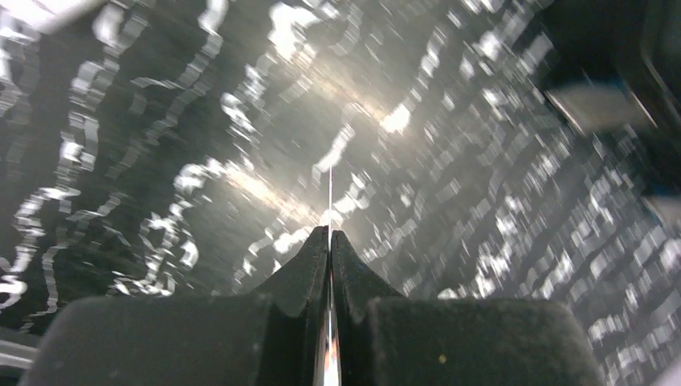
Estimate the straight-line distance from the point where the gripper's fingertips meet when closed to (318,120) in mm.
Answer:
183

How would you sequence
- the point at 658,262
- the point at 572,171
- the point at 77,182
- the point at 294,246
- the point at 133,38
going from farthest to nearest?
the point at 658,262, the point at 572,171, the point at 294,246, the point at 77,182, the point at 133,38

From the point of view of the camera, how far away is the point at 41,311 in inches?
12.28

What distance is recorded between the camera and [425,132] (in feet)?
1.11

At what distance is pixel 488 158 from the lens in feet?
1.20

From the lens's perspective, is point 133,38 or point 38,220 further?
point 38,220

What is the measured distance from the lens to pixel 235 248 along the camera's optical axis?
0.33 meters

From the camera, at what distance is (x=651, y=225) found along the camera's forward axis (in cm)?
46.1

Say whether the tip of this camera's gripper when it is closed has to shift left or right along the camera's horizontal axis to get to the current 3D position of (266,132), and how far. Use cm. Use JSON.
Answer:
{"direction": "left", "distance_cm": 5.7}

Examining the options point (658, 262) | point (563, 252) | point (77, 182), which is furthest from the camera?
point (658, 262)

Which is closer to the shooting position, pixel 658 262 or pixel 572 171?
pixel 572 171

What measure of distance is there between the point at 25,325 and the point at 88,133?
0.19 meters

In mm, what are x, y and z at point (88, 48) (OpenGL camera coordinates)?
(-181, 109, -253)

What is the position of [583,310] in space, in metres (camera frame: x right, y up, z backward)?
(0.357, -0.162, -0.491)

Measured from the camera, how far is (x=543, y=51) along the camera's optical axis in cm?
33.7

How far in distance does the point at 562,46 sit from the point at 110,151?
419mm

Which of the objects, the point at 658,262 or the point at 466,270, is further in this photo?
the point at 658,262

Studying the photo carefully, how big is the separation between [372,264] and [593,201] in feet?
0.95

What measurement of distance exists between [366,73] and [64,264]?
315 millimetres

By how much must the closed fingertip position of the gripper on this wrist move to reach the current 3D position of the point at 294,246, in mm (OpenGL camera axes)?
(-38, -32, -199)

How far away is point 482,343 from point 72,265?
1.215ft

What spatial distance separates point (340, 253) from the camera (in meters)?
0.11

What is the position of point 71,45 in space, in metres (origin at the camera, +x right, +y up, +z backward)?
(-0.191, 0.110, -0.249)

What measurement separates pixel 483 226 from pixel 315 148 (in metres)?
0.22

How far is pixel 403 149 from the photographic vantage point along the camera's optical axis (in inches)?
13.36

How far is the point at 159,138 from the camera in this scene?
0.28 meters

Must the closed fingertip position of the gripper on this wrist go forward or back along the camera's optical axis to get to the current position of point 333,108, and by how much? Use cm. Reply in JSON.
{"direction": "forward", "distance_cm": 16.0}
